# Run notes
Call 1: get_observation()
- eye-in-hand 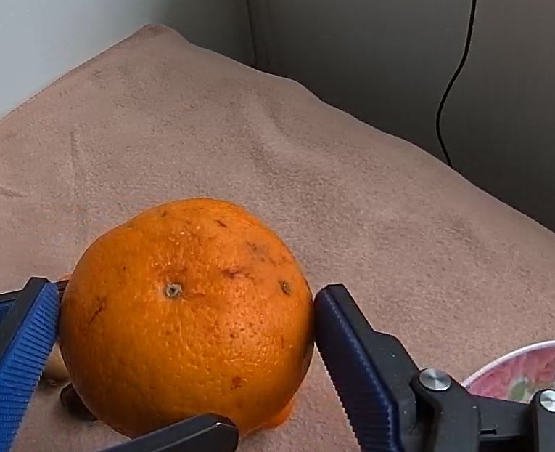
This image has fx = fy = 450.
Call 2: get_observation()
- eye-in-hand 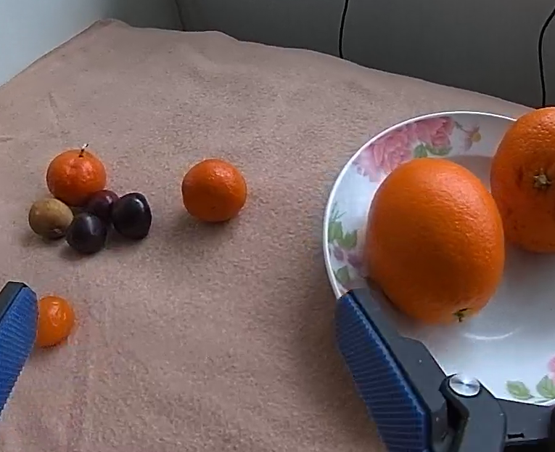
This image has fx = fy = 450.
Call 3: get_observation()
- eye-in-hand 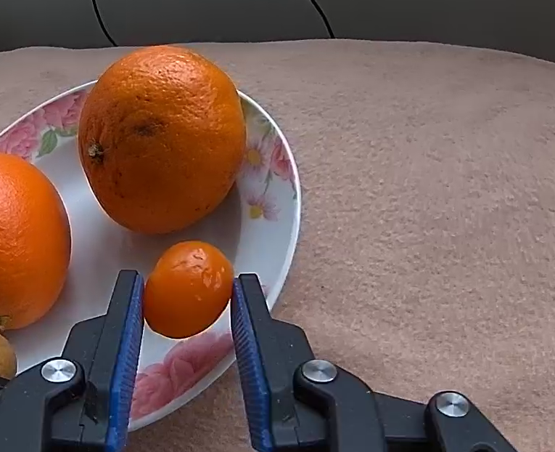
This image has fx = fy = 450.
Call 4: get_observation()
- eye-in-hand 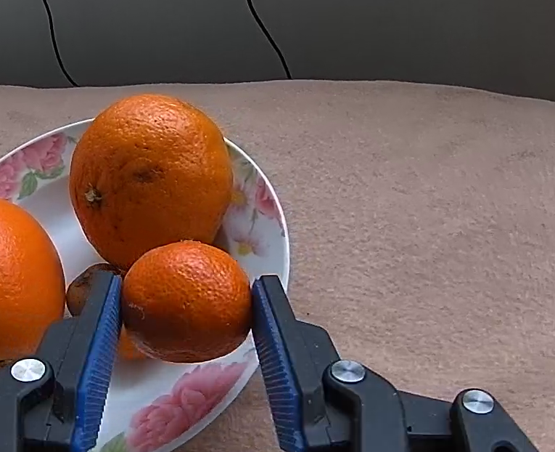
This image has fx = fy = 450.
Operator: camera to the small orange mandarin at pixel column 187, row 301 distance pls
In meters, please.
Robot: 0.108
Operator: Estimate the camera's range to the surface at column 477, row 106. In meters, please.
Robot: 0.255
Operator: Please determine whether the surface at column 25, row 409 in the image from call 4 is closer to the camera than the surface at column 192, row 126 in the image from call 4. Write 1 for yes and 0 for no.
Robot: 1
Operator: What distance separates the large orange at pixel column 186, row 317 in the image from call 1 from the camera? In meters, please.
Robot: 0.099
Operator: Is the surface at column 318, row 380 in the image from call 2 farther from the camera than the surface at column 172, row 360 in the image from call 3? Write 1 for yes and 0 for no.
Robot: 1
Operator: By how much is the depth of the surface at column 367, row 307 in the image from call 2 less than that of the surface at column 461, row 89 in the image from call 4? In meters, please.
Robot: 0.154
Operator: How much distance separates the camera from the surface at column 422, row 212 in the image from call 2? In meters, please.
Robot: 0.175
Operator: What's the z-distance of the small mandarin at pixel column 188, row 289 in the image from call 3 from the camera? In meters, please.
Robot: 0.113
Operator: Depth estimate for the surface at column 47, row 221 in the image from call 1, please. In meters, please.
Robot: 0.270
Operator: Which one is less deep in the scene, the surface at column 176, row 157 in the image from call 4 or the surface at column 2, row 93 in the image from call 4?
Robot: surface at column 176, row 157 in the image from call 4
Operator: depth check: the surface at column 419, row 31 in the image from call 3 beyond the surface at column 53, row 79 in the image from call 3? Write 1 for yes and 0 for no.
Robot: 1
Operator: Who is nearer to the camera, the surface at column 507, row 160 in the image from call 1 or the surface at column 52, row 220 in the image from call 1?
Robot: surface at column 52, row 220 in the image from call 1
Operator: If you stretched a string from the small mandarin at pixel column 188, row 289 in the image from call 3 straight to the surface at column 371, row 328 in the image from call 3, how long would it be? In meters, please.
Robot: 0.077
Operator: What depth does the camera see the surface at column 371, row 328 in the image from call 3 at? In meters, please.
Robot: 0.159
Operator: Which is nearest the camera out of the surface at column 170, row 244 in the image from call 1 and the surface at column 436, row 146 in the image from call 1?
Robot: surface at column 170, row 244 in the image from call 1
